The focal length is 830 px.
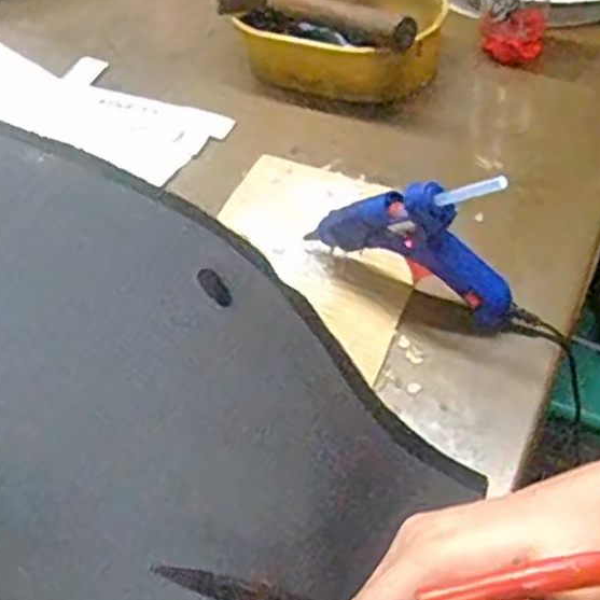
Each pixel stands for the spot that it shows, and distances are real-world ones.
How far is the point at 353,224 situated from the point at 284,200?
96 millimetres

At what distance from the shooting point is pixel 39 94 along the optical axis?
70.5 cm

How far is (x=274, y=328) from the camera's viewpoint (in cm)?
33.0

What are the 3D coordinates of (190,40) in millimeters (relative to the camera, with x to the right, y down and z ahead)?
(-101, -239, 752)

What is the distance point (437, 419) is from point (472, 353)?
0.051 meters

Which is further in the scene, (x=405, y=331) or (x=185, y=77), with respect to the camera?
(x=185, y=77)

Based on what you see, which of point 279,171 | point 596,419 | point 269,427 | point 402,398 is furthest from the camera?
point 596,419

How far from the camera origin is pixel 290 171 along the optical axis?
2.049 ft

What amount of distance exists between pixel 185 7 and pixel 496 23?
29.8cm

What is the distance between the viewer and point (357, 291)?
554 mm

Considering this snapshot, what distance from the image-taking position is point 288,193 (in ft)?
2.012

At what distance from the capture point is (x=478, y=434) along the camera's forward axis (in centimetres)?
49.0

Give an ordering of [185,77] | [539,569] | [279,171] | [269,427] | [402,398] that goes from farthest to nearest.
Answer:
[185,77] > [279,171] > [402,398] > [269,427] > [539,569]

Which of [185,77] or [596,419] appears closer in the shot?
[185,77]

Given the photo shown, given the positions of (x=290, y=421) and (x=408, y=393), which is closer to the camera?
(x=290, y=421)

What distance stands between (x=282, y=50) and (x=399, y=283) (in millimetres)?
237

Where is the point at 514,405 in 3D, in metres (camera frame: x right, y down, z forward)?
(0.129, 0.063, 0.498)

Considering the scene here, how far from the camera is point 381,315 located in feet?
1.772

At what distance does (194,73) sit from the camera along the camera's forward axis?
72.0 cm

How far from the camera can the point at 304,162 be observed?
64.9 centimetres

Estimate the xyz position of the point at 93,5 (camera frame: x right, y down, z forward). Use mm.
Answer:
(-195, -277, 769)

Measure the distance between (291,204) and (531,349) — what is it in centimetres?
20.1

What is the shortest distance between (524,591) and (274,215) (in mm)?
407
